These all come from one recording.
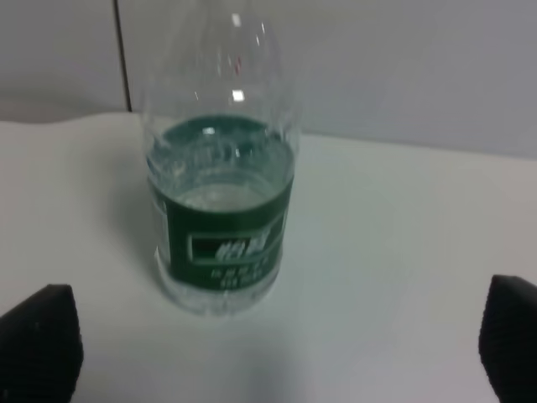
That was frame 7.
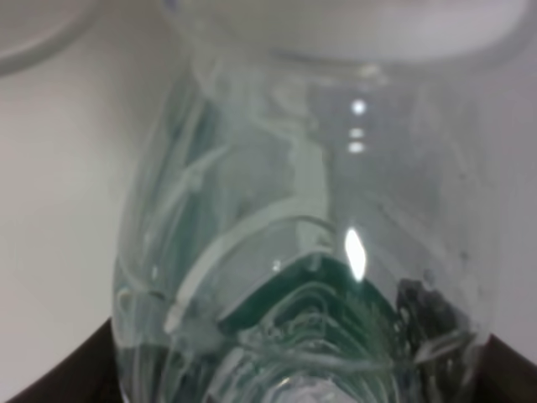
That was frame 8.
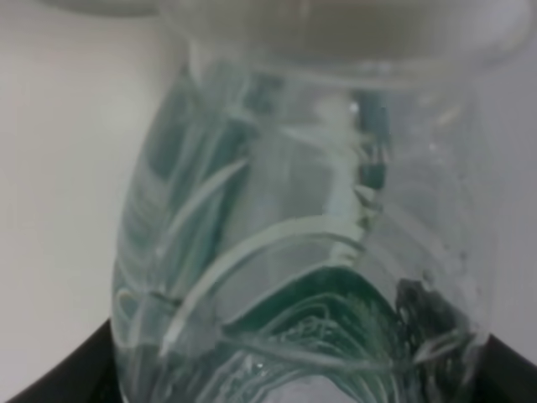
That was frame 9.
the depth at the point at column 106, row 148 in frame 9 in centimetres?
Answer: 20.9 centimeters
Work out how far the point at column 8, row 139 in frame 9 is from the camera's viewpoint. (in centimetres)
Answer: 17.2 centimeters
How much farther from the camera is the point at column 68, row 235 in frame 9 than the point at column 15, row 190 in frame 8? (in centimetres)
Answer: 3.0 centimeters
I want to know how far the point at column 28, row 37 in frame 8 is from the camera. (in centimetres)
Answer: 18.3 centimeters
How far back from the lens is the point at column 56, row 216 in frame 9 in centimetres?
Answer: 20.8 centimeters
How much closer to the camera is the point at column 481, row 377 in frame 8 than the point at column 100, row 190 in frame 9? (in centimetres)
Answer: 12.4 centimeters
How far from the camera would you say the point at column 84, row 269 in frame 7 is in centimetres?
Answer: 21.9 centimeters
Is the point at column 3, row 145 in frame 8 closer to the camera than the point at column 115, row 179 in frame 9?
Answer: yes
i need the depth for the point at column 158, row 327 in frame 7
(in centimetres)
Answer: 20.1 centimeters
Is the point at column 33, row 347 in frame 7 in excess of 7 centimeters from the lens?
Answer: yes
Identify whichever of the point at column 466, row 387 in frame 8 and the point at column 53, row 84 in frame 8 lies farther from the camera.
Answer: the point at column 53, row 84 in frame 8
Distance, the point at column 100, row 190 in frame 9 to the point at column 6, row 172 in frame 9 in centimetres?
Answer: 4.6 centimeters
